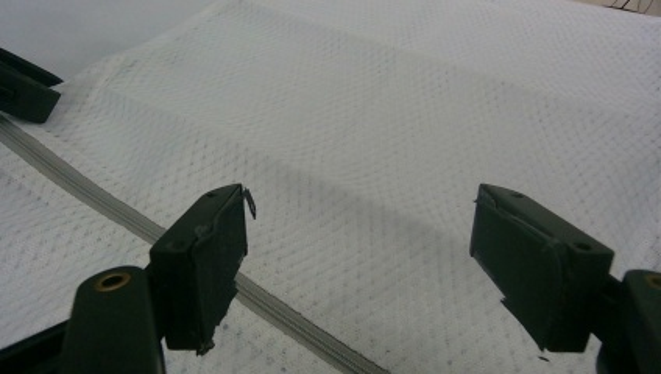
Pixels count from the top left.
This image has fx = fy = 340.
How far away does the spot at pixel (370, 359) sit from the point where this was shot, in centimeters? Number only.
14.8
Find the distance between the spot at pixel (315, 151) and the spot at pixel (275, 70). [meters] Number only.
0.094
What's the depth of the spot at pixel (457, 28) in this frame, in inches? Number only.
12.3
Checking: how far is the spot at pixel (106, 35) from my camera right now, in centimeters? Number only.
29.8
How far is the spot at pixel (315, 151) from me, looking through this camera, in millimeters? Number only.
219
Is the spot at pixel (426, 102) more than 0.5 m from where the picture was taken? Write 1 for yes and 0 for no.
0
